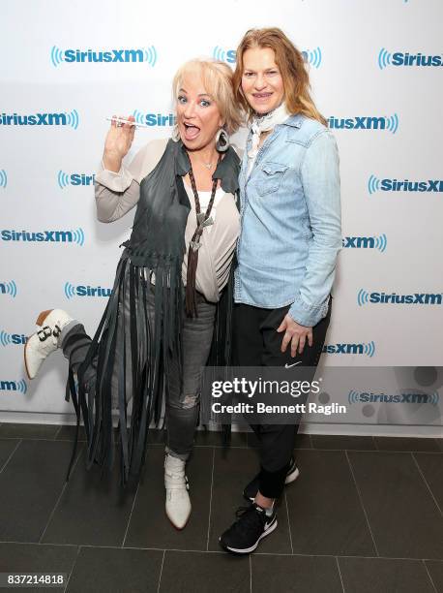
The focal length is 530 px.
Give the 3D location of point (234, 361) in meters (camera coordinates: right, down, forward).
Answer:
(0.05, 0.23, 1.84)

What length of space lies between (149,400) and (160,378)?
8 centimetres

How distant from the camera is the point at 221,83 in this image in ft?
4.94

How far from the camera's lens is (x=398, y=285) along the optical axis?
213cm

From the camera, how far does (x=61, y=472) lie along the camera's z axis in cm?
212

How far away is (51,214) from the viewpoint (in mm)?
2070

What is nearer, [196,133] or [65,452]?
[196,133]

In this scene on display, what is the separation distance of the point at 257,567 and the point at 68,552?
0.62m

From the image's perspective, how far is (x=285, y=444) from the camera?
1.69 metres

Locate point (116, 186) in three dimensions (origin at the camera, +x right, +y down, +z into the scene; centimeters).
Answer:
(-31, -32, 155)

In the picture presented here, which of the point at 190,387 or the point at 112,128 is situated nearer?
the point at 112,128

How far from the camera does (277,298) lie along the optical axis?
61.5 inches

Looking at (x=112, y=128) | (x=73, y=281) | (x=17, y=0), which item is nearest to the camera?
(x=112, y=128)

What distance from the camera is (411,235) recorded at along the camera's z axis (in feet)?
6.73

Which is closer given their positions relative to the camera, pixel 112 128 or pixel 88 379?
pixel 112 128

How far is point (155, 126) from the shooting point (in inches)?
75.4

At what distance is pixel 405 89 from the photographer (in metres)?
1.87

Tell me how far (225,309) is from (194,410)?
393 millimetres

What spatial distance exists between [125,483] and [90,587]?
1.15ft

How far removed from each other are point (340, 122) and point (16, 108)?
117 centimetres

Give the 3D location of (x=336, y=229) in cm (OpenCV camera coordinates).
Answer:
(31, -18, 144)

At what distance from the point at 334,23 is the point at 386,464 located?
1.69 m

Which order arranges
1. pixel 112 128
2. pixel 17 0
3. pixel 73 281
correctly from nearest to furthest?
1. pixel 112 128
2. pixel 17 0
3. pixel 73 281
